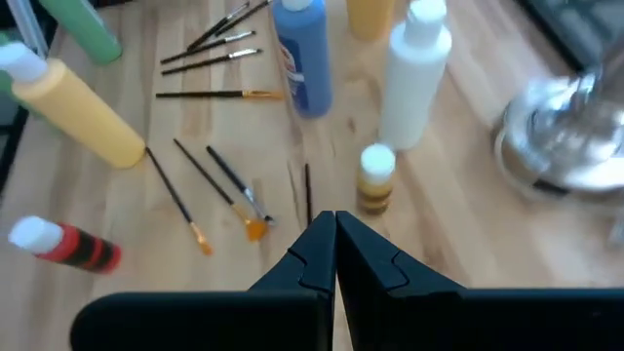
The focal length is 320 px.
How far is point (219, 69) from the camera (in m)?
0.456
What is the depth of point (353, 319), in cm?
8.3
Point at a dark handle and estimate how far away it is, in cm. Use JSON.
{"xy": [219, 161], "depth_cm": 37.8}
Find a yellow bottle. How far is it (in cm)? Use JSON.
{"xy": [49, 87], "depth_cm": 27.9}
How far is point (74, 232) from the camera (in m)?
0.285
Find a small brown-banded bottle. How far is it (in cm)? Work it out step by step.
Location: (377, 160)
Edge pixels: (358, 177), (391, 181)
Size in the image = √((391 − 358)² + (181 − 177)²) = 33 px
Actual size ≈ 2.7 cm
Depth = focal length × actual size ÷ size in the image = 320 × 2.7 ÷ 33 = 26.2 cm
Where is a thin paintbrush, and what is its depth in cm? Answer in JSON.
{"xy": [200, 237], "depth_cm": 34.0}
